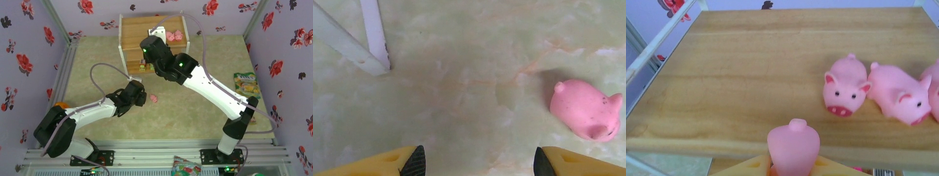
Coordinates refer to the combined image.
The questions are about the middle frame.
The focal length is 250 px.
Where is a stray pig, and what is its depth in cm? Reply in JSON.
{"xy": [587, 110], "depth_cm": 14.9}
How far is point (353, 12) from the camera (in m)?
0.183
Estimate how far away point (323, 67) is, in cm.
17.1
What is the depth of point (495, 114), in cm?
17.0
